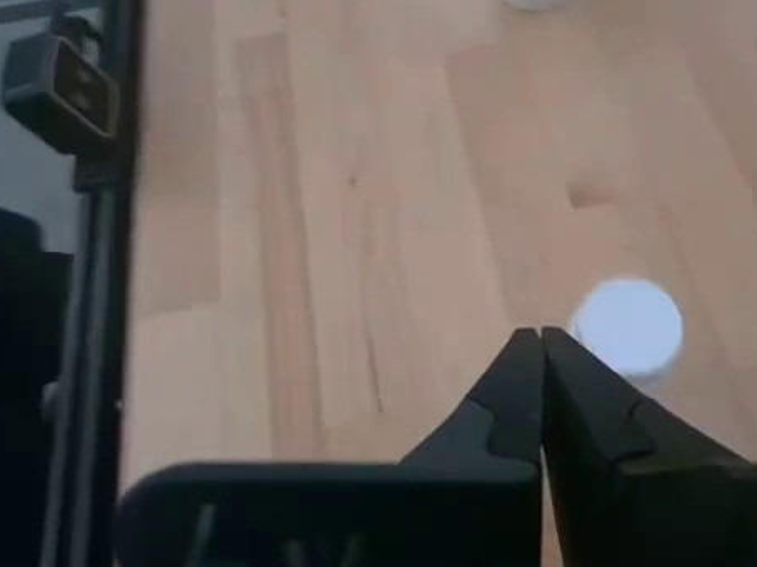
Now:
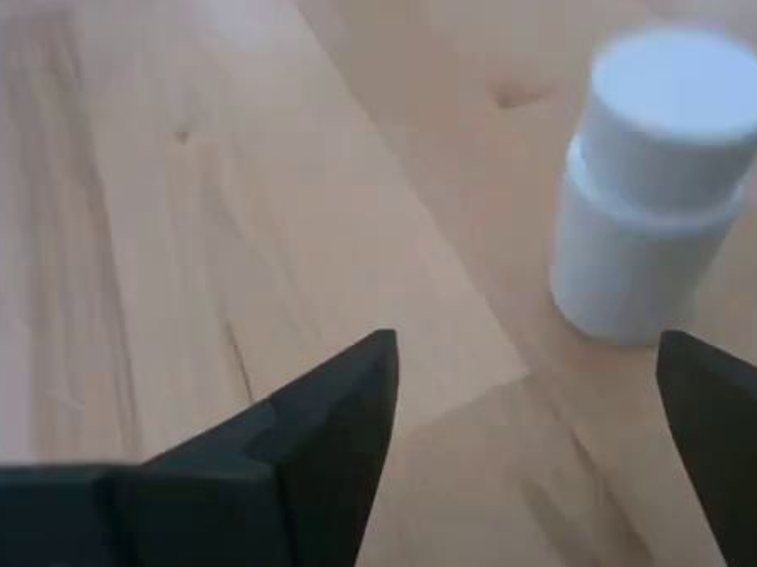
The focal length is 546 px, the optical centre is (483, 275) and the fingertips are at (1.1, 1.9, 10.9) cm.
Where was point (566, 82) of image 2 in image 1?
[629, 189]
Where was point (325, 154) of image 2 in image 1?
[442, 222]
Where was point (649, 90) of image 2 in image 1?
[613, 329]
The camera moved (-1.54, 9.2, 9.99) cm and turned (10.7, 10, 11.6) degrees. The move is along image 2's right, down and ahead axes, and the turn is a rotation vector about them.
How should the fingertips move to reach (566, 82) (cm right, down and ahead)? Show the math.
In image 1: (629, 189)
Lens distortion: small
Corrected for the turn = (629, 189) rotated by (-10.7, -10, -11.6) degrees = (520, 275)
Parallax in y = 275 - 82 = 193 px
Pixels from centre = 275 - 275 = 0 px
Depth = (focal length · move down - pixels from centre · move ahead) / parallax = (546 · 9.2 - 0 · 9.99) / 193 = (5023.2 - 0) / 193 = 5023.2 / 193 = 26.0 cm
Right of the camera = (x - centre x) · depth / focal length = (566 - 483) · 26.0 / 546 = 4.0 cm
Down from the camera = (y - centre y) · depth / focal length = (82 - 275) · 26.0 / 546 = -9.2 cm
From the fingertips = (right, down, depth) - fingertips = (4.0, -9.2, 26.0) - (1.1, 1.9, 10.9) = (2.9, -11.1, 15.1) cm
Between the fingers? no
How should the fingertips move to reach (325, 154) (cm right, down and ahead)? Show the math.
In image 1: (442, 222)
Lens distortion: small
Corrected for the turn = (442, 222) rotated by (-10.7, -10, -11.6) degrees = (344, 343)
Parallax in y = 343 - 154 = 189 px
Pixels from centre = 343 - 275 = 68 px
Depth = (focal length · move down - pixels from centre · move ahead) / parallax = (546 · 9.2 - 68 · 9.99) / 189 = (5023.2 - 679.32) / 189 = 4343.88 / 189 = 23.0 cm
Right of the camera = (x - centre x) · depth / focal length = (325 - 483) · 23.0 / 546 = -6.7 cm
Down from the camera = (y - centre y) · depth / focal length = (154 - 275) · 23.0 / 546 = -5.1 cm
From the fingertips = (right, down, depth) - fingertips = (-6.7, -5.1, 23.0) - (1.1, 1.9, 10.9) = (-7.8, -7.0, 12.1) cm
Between the fingers? no
